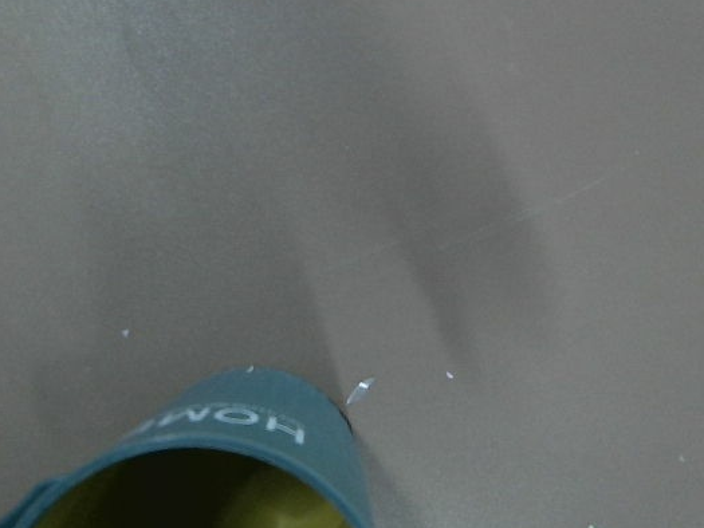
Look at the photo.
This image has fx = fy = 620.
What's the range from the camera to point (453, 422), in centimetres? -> 22.6 centimetres
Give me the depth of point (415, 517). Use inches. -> 8.9 inches
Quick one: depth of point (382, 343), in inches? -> 8.8 inches
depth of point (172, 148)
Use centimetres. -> 21.9 centimetres
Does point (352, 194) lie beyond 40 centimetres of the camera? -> Nope
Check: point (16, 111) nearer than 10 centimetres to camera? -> Nope
